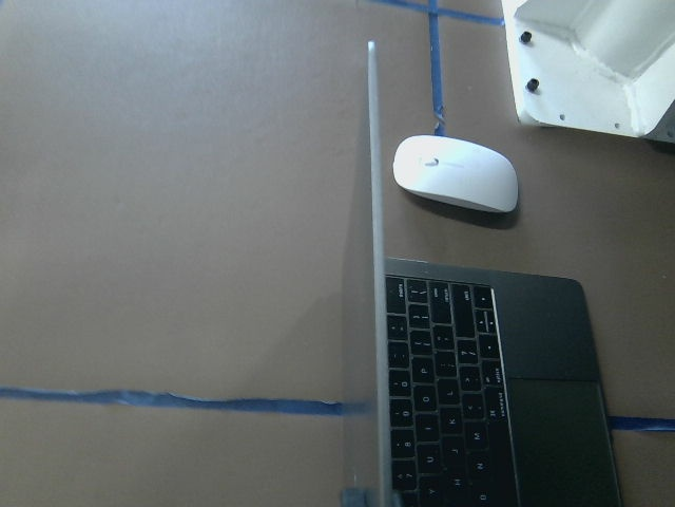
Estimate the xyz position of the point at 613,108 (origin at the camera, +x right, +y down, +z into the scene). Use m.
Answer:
(0.275, -0.148, 0.489)

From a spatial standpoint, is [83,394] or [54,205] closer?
[83,394]

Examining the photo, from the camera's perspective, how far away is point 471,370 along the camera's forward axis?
356 mm

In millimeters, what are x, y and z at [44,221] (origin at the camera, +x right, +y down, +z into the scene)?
(-214, -26, 358)

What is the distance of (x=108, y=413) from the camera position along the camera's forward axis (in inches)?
12.72

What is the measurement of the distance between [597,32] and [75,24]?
1.615 feet

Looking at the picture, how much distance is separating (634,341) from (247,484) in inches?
12.93

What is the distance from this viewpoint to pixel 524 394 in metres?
0.358

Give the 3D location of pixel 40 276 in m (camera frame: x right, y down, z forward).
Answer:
(-0.209, 0.014, 0.344)

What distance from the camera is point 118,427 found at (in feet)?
1.054

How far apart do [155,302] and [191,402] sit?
76mm

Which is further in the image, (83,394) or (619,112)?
(619,112)

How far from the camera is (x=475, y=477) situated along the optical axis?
12.94 inches

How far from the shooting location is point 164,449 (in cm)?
32.1

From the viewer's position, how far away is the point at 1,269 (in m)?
0.340

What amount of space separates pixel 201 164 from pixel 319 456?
0.790ft

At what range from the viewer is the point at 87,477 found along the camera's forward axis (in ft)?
1.011

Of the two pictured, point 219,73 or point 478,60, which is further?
point 478,60

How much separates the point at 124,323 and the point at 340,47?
0.312 meters

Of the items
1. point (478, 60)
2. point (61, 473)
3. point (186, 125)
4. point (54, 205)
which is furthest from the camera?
point (478, 60)

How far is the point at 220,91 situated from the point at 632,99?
40.5 cm

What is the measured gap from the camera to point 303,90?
439 millimetres

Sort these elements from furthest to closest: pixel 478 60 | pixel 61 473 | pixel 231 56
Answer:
pixel 478 60
pixel 231 56
pixel 61 473
